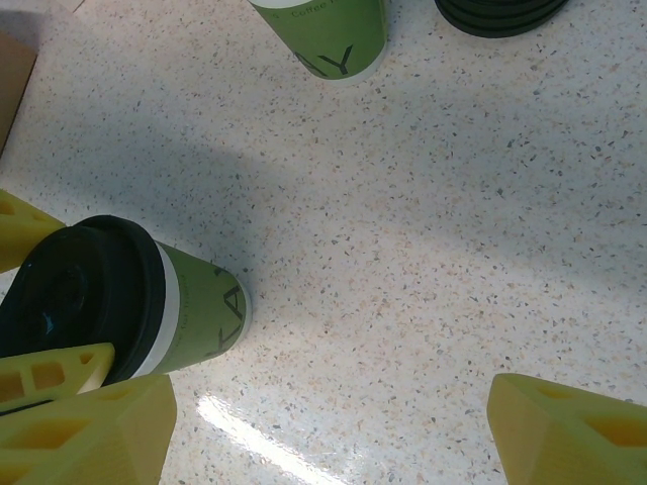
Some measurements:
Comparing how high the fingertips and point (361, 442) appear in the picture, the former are higher.
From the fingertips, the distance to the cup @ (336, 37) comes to 212 mm.
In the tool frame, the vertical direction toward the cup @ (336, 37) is up.
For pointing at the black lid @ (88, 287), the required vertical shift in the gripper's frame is down.
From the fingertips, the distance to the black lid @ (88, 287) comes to 133 mm.
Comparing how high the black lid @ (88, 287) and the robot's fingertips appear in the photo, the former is higher.
